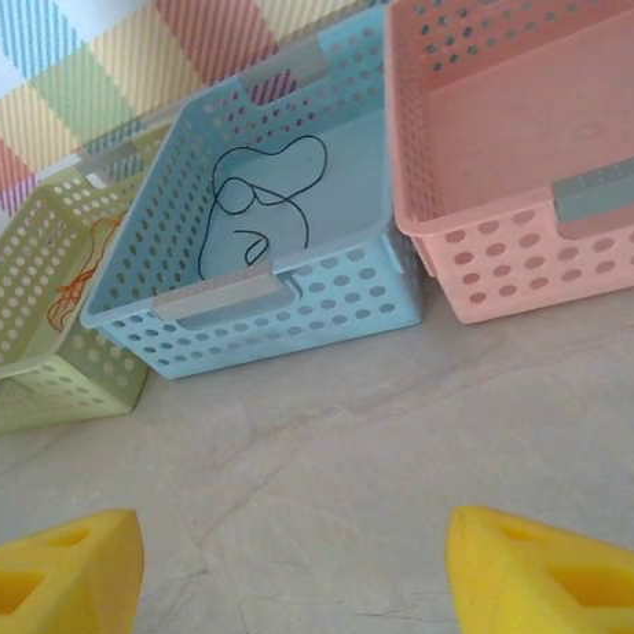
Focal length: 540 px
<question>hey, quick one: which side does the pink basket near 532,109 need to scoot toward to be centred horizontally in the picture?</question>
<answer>left</answer>
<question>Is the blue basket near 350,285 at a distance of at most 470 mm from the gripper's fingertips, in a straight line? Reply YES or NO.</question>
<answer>YES</answer>
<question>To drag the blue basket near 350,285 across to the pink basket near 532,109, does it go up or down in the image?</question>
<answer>up</answer>
